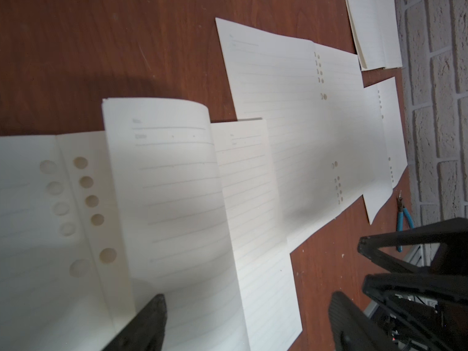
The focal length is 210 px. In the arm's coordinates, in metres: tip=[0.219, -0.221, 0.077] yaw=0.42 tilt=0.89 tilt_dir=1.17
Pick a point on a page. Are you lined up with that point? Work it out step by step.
Page: at (244, 154)
Spot straight below the gripper: (191, 264)
Error right in the picture ≈ 0.045 m
Error up in the picture ≈ 0.078 m
Picture right, in the arm's axes = (cos(yaw), sin(yaw)) = (cos(0.42), sin(0.42)) = (0.913, 0.408)
Picture up, in the arm's axes = (-sin(yaw), cos(yaw)) = (-0.408, 0.913)
Move = error right × picture right + error up × picture up = 0.045 × (0.913, 0.408) + 0.078 × (-0.408, 0.913) = (0.009, 0.090) m
Target = tip + move = (0.219, -0.221) + (0.009, 0.090) = (0.228, -0.131) m
Distance to move = √(0.009² + 0.090²) = 0.090 m
Lined up (within 0.02 m)? 0.090 ≥ 0.02, so no
